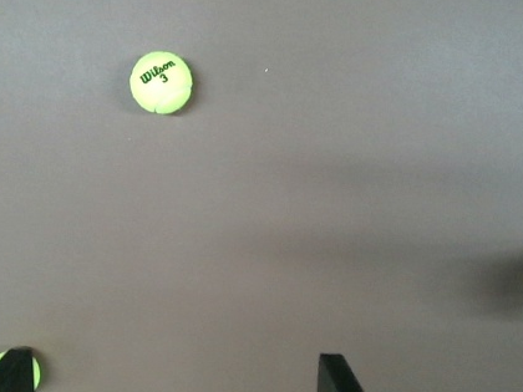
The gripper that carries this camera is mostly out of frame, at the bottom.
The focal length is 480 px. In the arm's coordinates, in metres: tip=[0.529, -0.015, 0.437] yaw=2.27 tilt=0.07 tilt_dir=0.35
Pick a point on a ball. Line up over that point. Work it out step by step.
Ball: at (160, 81)
Spot straight below the gripper: (207, 193)
Error right in the picture ≈ -0.047 m
Error up in the picture ≈ 0.130 m
Picture right, in the arm's axes = (cos(yaw), sin(yaw)) = (cos(2.27), sin(2.27)) = (-0.644, 0.765)
Picture up, in the arm's axes = (-sin(yaw), cos(yaw)) = (-0.765, -0.644)
Move = error right * picture right + error up * picture up = -0.047 * (-0.644, 0.765) + 0.130 * (-0.765, -0.644) = (-0.069, -0.120) m
New position = tip + move = (0.529, -0.015) + (-0.069, -0.120) = (0.460, -0.135) m
Distance to move = sqrt((-0.069)^2 + (-0.120)^2) = 0.138 m
Lined up before the move (within 0.02 m)? 0.138 >= 0.02, so no
